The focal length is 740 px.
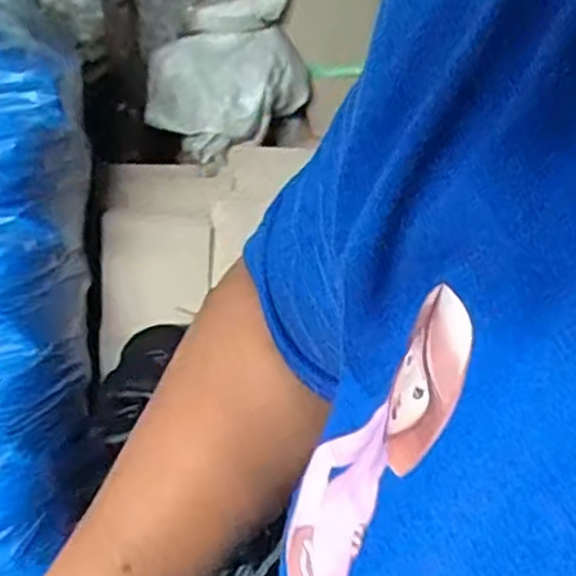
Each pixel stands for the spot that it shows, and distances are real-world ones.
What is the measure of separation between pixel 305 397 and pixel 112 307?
0.43m

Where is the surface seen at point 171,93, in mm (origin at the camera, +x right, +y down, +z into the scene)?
(-114, -190, 734)

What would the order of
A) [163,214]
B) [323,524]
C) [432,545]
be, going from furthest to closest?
[163,214]
[323,524]
[432,545]

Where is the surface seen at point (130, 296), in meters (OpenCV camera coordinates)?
(-0.154, 0.009, 0.728)

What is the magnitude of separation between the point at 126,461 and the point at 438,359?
0.20 meters

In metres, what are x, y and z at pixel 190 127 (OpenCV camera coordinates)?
(-0.097, -0.159, 0.744)

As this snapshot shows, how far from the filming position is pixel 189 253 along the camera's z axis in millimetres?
724

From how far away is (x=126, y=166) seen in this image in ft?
2.35

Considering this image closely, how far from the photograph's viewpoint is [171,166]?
740mm

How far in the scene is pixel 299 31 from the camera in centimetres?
72.3

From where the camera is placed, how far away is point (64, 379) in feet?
2.13

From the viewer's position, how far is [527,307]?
6.28 inches

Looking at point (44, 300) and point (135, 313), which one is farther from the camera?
point (135, 313)

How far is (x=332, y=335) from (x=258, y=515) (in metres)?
0.10

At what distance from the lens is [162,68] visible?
73.3 centimetres

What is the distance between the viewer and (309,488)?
0.21 meters

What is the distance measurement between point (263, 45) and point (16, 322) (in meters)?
0.35

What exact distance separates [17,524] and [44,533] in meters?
0.03

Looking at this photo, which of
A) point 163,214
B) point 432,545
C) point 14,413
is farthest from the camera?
point 163,214

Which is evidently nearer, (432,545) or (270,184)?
(432,545)

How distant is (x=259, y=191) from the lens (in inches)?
29.27

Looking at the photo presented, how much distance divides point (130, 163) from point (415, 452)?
23.56 inches
